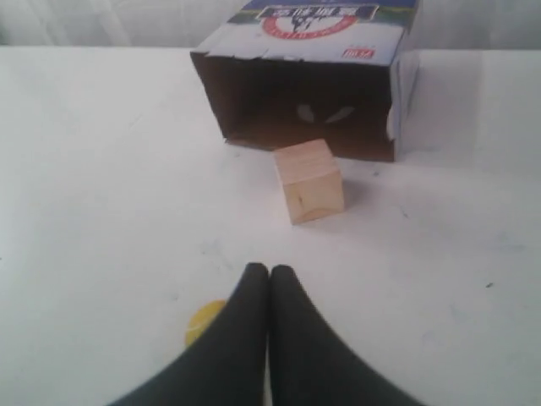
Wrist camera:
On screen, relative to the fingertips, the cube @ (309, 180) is higher.
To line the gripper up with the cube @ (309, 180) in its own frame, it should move 2in to the right and 3in down.
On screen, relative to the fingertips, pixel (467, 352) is lower.
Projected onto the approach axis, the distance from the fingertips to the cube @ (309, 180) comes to 11in.
